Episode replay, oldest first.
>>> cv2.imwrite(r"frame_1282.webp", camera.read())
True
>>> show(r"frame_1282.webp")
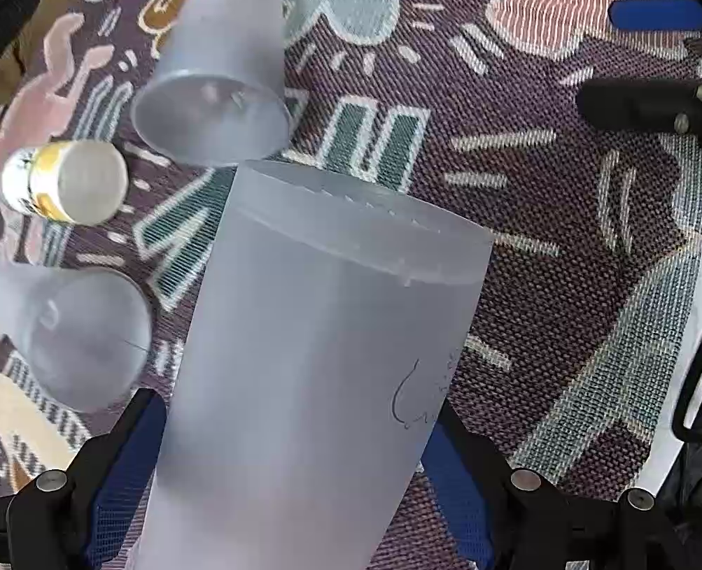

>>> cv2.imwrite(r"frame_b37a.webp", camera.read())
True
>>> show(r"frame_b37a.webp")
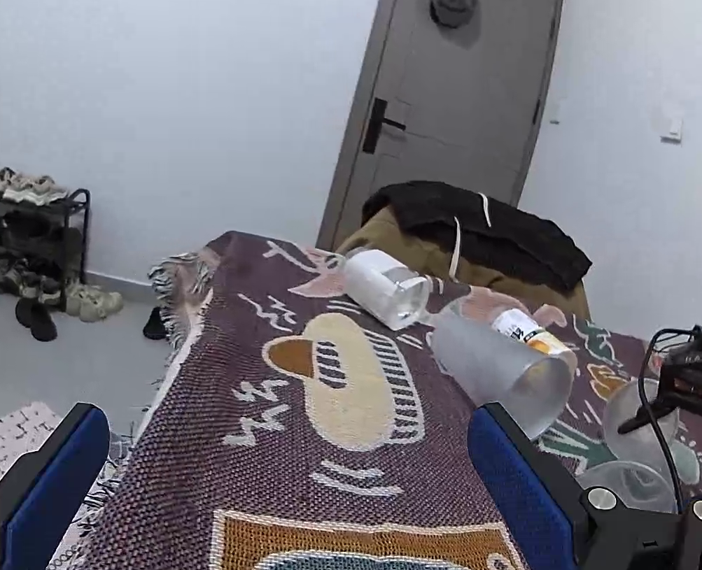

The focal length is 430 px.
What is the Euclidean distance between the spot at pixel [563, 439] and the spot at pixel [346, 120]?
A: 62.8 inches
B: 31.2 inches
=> A
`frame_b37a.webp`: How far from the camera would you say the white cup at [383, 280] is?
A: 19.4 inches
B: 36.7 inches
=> A
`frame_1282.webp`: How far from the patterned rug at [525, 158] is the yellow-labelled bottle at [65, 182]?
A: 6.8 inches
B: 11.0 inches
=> B
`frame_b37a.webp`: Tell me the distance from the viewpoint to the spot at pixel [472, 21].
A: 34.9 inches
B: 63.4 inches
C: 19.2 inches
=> B
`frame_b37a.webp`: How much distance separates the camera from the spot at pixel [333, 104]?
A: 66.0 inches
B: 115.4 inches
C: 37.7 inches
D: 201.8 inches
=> A
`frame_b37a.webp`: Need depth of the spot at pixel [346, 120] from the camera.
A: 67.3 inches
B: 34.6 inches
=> A
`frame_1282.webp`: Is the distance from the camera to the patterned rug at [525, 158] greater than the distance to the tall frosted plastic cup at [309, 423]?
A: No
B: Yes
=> B
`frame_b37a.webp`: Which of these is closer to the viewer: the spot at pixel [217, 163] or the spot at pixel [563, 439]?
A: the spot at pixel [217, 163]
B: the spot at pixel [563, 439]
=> B
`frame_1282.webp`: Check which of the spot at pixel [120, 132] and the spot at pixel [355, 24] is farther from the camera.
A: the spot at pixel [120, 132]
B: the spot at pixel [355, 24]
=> A
